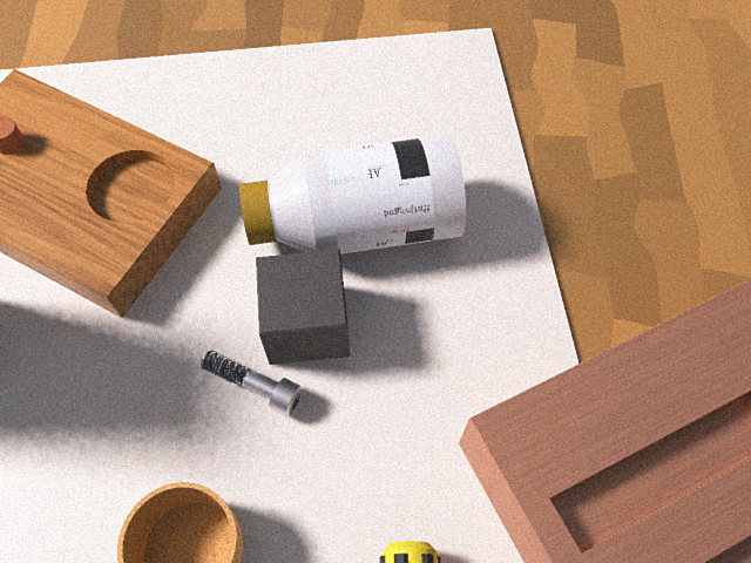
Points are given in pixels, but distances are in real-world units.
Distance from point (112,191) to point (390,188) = 0.145 m
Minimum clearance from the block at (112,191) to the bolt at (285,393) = 0.050 m
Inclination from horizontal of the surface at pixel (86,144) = 0°
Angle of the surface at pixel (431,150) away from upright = 77°
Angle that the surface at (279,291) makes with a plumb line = 90°
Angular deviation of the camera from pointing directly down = 27°
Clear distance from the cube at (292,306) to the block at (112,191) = 0.054 m
